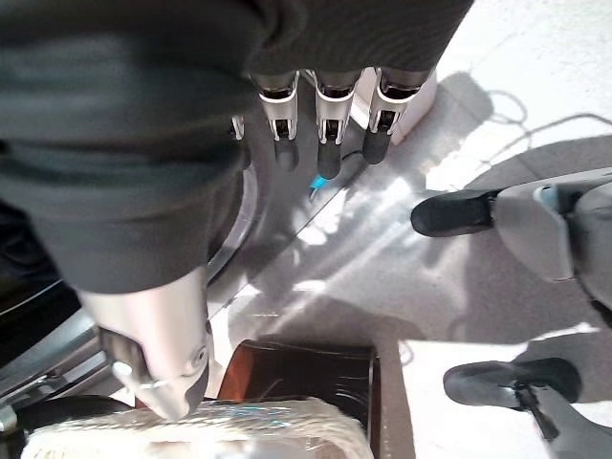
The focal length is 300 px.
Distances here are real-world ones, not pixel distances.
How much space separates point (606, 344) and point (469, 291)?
194 millimetres

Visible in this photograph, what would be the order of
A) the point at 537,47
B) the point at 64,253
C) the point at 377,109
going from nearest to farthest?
the point at 64,253 → the point at 377,109 → the point at 537,47

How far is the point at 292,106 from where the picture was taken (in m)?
0.144

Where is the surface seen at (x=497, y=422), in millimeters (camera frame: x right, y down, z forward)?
(336, 290, 492)

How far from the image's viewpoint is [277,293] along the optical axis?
0.627m

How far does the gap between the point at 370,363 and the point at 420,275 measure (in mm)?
177

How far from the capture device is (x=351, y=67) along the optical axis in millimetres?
85

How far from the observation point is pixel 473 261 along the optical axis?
50.5 cm

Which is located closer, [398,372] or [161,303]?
[161,303]

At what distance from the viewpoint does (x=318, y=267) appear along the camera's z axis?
594 mm

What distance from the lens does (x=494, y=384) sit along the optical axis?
0.481 meters

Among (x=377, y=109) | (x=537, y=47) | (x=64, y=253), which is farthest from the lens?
(x=537, y=47)

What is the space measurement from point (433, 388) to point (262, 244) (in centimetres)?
40.9

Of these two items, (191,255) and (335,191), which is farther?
(335,191)

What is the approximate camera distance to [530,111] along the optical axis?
0.470 metres

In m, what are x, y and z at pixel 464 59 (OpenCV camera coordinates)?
(0.284, -0.303, 0.498)

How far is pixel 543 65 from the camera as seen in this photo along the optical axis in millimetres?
460

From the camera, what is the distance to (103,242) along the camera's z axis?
62 millimetres

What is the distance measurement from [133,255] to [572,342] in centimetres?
62.2

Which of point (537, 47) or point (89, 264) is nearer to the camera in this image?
point (89, 264)

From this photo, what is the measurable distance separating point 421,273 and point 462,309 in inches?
3.41

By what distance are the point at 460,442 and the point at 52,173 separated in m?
0.663

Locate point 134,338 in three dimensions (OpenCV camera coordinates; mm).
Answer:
(-39, 24, 76)
